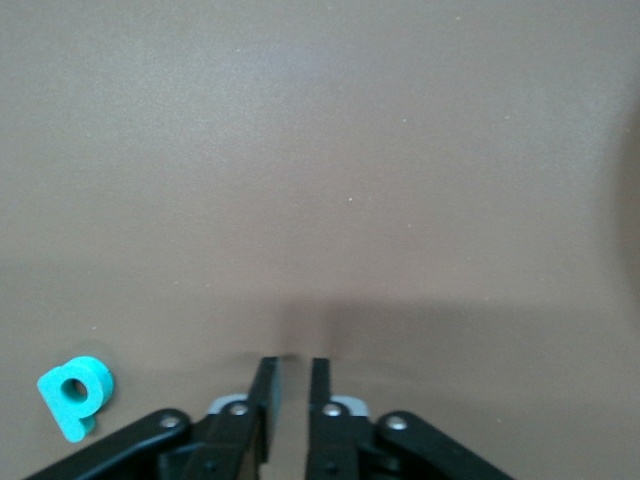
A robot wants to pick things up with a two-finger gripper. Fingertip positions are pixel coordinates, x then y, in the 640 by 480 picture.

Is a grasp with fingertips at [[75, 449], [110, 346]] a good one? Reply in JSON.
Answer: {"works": true}

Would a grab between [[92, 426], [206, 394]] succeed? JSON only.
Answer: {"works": false, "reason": "finger_hits_object"}

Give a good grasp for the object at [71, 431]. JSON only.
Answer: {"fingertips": [[37, 415], [134, 369]]}

